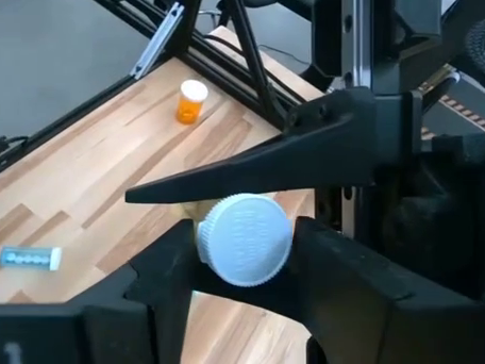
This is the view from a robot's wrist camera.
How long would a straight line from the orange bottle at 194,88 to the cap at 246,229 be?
50.0 centimeters.
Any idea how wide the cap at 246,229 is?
2.6 centimeters.
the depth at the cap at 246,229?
9.5 centimeters.
